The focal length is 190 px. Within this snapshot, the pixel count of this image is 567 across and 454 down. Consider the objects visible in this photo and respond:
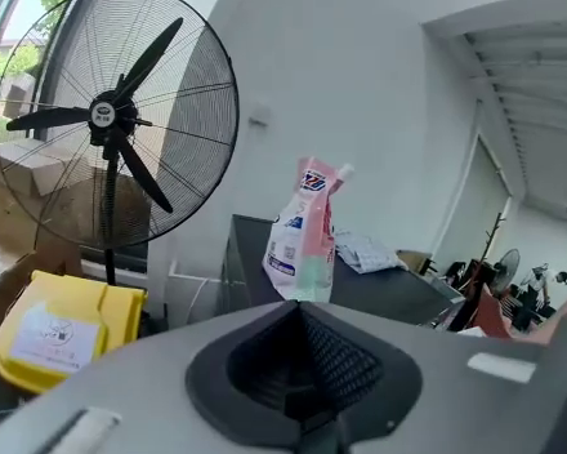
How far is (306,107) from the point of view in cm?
80.9

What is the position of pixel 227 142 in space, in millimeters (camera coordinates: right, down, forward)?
(-181, -265, 572)

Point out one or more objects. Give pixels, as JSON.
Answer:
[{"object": "large pedestal fan", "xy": [112, 116]}]

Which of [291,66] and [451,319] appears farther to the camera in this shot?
[451,319]

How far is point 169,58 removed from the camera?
384mm

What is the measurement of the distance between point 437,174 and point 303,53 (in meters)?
1.37

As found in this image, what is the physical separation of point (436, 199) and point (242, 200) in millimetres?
1591

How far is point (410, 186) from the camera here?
1211mm

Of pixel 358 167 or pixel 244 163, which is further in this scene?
pixel 358 167

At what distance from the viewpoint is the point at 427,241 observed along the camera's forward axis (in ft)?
5.20

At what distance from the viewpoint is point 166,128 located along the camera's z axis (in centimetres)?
49.4

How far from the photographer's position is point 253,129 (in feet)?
2.59

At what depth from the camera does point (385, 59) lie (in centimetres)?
78.6

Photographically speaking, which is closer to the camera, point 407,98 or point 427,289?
point 427,289

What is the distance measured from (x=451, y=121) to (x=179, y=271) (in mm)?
2159

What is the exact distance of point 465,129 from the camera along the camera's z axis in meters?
1.23

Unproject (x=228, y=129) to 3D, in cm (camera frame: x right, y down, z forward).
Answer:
(-17.6, -30.3, 55.7)

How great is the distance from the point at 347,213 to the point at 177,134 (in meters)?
0.94
